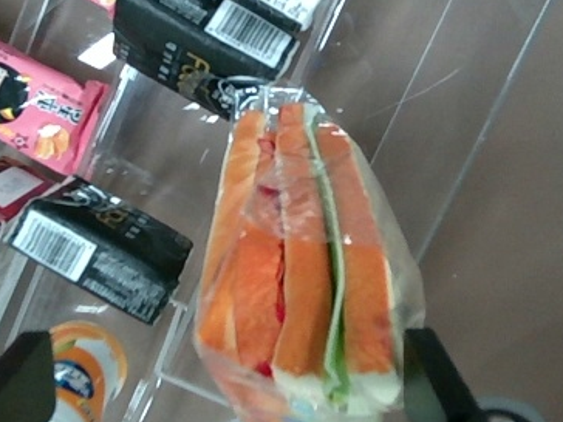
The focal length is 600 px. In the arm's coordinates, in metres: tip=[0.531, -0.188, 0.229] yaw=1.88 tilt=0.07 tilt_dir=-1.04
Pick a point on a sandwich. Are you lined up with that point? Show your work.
Sandwich: pixel (303, 268)
Where the gripper would land: (233, 335)
Offset right in the image ~ 0.018 m
Offset up in the image ~ 0.018 m
Image right, in the arm's axes = (cos(yaw), sin(yaw)) = (cos(1.88), sin(1.88)) = (-0.304, 0.953)
Image up, in the arm's axes = (-sin(yaw), cos(yaw)) = (-0.953, -0.304)
Move = offset right * image right + offset up * image up = 0.018 * (-0.304, 0.953) + 0.018 * (-0.953, -0.304) = (-0.023, 0.012) m
New position = tip + move = (0.531, -0.188) + (-0.023, 0.012) = (0.508, -0.176) m
Length of the move = sqrt((-0.023)**2 + 0.012**2) = 0.026 m
Lined up (within 0.02 m)? 0.026 >= 0.02, so no
